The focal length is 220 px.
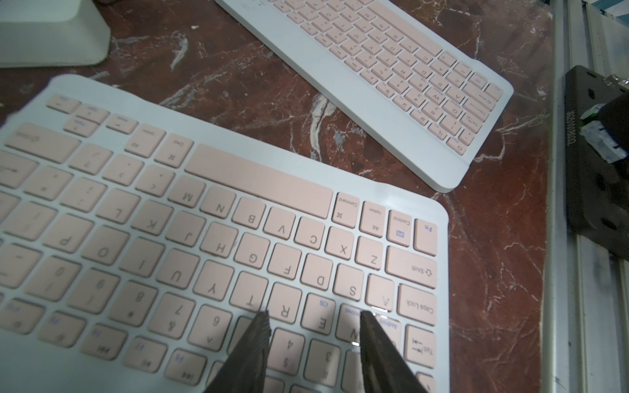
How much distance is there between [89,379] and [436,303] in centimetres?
15.3

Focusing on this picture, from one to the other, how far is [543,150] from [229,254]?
25.6cm

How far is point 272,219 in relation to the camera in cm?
11.8

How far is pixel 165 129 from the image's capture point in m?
0.128

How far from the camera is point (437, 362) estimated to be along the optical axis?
0.348 ft

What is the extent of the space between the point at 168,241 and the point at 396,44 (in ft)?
0.760

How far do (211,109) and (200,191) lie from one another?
58 millimetres

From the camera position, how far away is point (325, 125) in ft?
0.513

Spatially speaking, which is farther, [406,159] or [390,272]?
[406,159]

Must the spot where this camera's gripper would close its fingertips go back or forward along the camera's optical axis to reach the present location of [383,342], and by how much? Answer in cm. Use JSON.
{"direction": "back", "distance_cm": 2.1}

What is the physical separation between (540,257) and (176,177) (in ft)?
0.746

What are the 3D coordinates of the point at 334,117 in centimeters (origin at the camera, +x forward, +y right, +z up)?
(16.1, 1.5, 5.3)

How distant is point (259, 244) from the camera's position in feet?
0.367

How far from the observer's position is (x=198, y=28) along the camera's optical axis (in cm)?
17.3

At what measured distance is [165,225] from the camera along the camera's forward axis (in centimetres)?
10.8

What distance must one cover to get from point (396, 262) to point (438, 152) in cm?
8.6

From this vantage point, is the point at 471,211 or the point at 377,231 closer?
the point at 377,231

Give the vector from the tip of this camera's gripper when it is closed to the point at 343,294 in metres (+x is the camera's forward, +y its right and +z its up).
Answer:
(0.014, 0.015, 0.004)

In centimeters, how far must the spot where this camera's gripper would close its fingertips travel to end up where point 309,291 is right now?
1.4

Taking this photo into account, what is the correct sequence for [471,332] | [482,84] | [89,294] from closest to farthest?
[89,294], [471,332], [482,84]

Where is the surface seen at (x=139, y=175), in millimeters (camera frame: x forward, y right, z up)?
(115, -91, 10)

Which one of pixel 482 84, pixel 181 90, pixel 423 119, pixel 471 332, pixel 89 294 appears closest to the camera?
pixel 89 294

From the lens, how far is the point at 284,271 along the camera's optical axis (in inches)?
4.27

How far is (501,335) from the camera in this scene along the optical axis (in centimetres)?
11.9

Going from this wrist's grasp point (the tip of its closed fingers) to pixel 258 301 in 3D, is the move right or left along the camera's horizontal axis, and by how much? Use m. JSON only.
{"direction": "left", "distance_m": 0.025}

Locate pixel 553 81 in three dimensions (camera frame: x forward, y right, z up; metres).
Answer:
(0.234, 0.255, 0.115)
